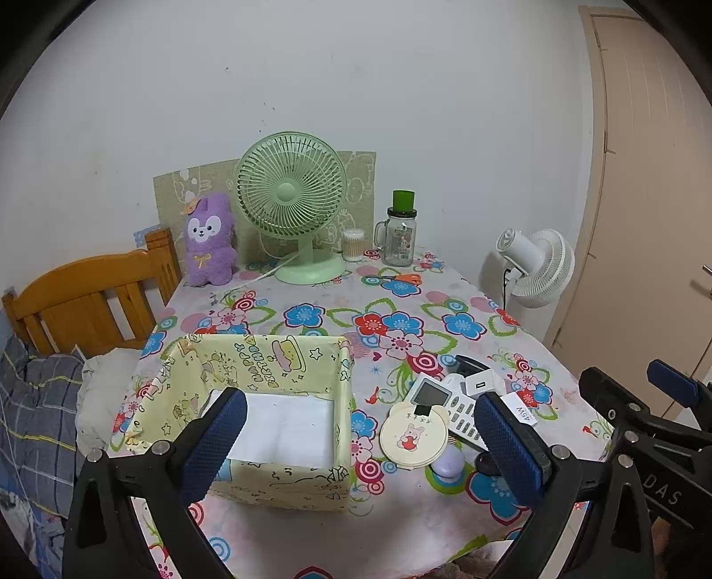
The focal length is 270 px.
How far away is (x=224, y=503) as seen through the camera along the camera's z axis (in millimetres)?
204

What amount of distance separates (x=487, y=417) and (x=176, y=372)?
30.3cm

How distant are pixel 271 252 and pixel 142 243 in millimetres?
392

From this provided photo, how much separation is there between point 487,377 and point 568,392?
184 millimetres

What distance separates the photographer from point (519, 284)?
32.29 inches

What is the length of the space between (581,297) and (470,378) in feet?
3.97

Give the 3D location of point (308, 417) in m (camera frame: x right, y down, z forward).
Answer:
(-0.059, 0.124, 0.300)

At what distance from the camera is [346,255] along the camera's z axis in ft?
2.35

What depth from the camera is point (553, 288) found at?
0.70m

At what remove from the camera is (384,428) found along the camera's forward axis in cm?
28.7

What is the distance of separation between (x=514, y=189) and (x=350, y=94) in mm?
650

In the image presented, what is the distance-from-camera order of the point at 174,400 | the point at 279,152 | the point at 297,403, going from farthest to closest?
the point at 279,152 > the point at 297,403 > the point at 174,400

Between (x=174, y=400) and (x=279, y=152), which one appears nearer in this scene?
(x=174, y=400)

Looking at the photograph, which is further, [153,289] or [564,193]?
[564,193]

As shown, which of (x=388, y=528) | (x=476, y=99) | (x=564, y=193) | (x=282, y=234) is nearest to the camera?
(x=388, y=528)

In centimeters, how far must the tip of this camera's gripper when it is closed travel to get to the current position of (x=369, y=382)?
24.1

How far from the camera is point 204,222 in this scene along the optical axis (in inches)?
21.76

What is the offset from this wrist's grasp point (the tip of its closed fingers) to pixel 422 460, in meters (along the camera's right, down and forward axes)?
(0.066, 0.119, 0.116)

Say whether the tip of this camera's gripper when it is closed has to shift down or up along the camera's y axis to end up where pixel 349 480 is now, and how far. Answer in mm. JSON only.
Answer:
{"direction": "down", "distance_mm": 88}

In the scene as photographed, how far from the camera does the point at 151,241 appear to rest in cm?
54.4

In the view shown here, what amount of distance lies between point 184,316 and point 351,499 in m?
0.47

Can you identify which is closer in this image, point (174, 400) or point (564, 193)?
point (174, 400)

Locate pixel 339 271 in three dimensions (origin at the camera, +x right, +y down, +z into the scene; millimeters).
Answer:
(-45, -96, 645)

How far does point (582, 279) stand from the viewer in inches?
39.52

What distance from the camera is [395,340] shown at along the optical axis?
0.44 meters

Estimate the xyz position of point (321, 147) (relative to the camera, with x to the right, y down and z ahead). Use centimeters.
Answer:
(-6.8, -29.5, 42.7)

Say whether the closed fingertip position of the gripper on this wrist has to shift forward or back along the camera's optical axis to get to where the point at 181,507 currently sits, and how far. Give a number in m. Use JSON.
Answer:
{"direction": "back", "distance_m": 0.087}
